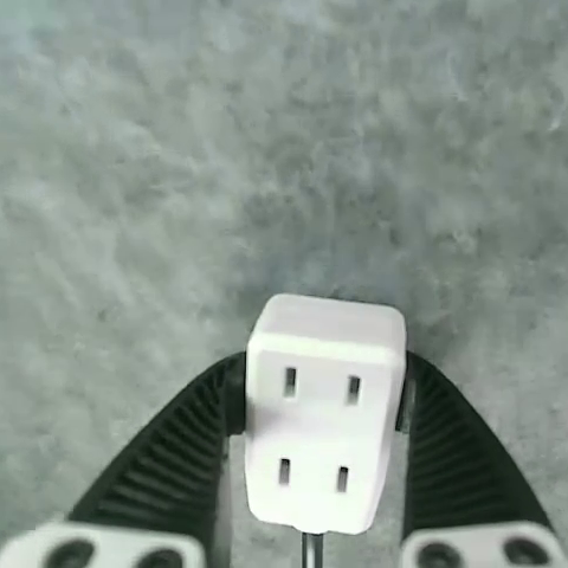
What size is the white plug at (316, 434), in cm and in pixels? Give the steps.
Real size ≈ 5.4 cm
Edges: (305, 531), (333, 300)
Size in the image = √((333 − 305)² + (531 − 300)²) = 233 px
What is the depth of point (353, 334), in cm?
10.5
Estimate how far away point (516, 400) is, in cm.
13.2
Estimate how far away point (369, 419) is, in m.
0.108
